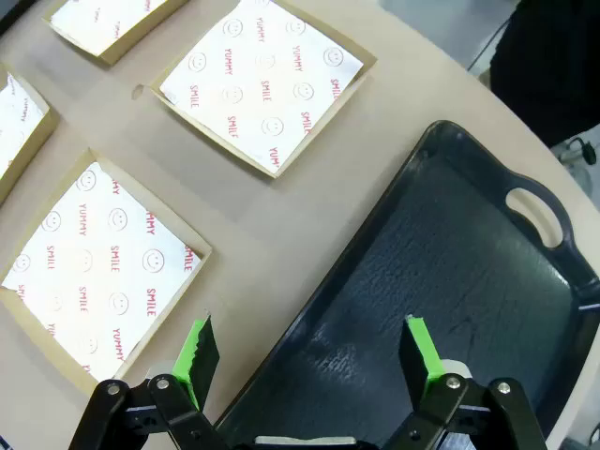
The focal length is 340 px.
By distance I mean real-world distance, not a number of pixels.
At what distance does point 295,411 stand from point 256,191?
16.9 centimetres

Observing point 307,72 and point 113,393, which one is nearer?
point 113,393

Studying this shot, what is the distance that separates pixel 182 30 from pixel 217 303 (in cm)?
25.4

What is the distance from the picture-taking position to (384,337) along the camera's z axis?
0.811ft

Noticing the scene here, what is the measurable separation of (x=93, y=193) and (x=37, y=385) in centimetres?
17.4

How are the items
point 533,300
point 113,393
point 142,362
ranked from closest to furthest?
1. point 113,393
2. point 142,362
3. point 533,300

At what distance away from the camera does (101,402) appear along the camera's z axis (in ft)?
0.253

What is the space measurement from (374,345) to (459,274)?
0.312 feet

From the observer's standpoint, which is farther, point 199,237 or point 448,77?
point 448,77

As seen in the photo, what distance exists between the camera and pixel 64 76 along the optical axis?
0.249 m

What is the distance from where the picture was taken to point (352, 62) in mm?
272

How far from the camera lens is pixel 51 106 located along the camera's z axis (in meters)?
0.243

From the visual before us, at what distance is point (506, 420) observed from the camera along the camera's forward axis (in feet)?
0.235

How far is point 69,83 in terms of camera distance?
24.9cm

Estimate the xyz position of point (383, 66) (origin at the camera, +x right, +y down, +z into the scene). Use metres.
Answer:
(0.076, -0.160, 0.295)

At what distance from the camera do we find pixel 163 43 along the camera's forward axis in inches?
10.54

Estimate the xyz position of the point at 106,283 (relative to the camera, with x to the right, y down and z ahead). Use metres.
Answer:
(-0.151, 0.039, 0.228)
